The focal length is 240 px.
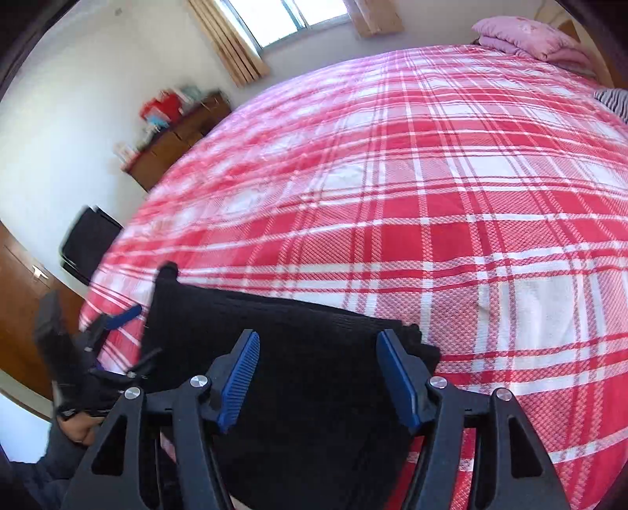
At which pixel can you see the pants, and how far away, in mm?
[314, 373], 137 mm

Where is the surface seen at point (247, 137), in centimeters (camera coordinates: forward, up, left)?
(54.3, 34.6, 18.2)

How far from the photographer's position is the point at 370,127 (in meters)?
0.30

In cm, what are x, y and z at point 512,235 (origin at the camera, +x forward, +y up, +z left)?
(12.3, 2.4, -13.4)

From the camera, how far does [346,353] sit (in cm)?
13.8

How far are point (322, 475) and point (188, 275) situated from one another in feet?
0.91

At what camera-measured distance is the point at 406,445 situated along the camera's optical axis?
0.312ft

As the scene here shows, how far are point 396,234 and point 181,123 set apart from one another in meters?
2.31

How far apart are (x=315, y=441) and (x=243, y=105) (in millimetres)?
1468

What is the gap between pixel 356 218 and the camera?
0.677ft

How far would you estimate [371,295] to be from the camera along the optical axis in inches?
6.20

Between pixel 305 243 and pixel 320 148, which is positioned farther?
pixel 320 148

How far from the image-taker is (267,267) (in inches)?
8.67

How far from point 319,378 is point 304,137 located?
38.9cm

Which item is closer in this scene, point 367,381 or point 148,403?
point 148,403

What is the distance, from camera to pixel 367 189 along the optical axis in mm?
226

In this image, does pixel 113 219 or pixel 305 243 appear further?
pixel 113 219

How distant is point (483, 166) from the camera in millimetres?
178

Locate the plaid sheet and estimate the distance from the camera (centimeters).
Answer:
[432,196], 18.3 centimeters
